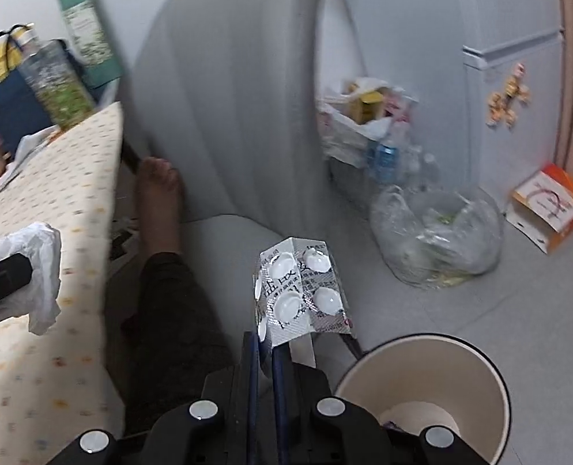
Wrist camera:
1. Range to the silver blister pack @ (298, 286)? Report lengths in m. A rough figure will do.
0.12 m
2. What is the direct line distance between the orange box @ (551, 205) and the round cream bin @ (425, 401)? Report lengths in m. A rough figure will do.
0.74 m
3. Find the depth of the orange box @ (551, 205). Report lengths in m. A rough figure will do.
0.86 m
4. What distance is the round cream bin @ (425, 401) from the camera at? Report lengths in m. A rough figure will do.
0.57 m
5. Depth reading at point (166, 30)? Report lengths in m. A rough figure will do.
0.54 m
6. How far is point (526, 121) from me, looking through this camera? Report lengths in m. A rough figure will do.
0.80 m
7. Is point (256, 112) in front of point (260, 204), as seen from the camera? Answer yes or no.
yes
